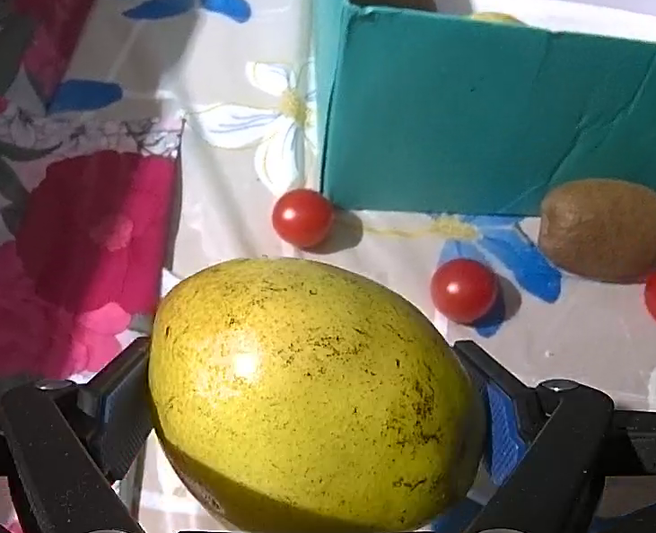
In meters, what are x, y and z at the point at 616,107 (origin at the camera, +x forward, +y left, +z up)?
(0.258, -0.122, 0.064)

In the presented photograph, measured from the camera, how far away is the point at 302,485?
10.3 centimetres

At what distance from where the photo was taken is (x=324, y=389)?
10.3cm

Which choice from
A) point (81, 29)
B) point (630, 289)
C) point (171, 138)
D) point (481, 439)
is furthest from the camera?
point (81, 29)

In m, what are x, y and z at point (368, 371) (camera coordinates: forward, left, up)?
(0.105, -0.006, -0.016)

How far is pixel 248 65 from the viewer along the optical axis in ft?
1.196

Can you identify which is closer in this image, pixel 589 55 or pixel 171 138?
pixel 589 55

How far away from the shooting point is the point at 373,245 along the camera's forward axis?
0.301m

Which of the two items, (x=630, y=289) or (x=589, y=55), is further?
(x=630, y=289)

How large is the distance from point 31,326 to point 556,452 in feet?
0.766

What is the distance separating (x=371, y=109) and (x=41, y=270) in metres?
0.158

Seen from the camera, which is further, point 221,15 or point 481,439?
point 221,15

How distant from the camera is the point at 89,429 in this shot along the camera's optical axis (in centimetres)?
9.9

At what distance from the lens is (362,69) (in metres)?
0.244

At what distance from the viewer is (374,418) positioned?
10.3 cm

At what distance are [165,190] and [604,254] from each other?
20.1cm

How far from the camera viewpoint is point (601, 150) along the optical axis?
280mm

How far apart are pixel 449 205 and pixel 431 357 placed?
0.206 m

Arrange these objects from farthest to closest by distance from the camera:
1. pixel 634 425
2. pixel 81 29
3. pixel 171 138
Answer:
pixel 81 29 > pixel 171 138 > pixel 634 425

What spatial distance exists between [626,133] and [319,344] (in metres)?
0.223

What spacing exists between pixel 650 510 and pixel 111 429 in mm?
81

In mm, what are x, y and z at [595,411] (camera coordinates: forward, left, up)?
(93, -40, -22)

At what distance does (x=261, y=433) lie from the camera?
0.103 metres
